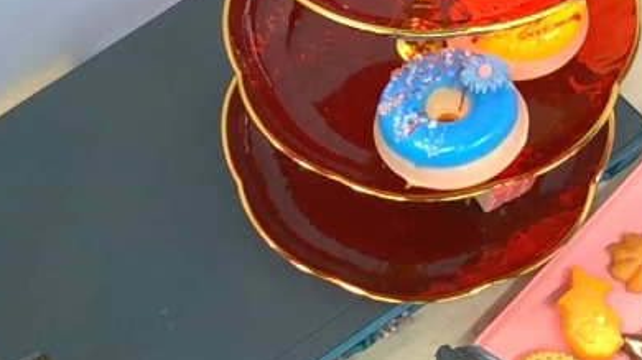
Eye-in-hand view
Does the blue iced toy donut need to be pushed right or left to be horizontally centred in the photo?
Left.
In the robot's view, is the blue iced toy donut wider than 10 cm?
No.
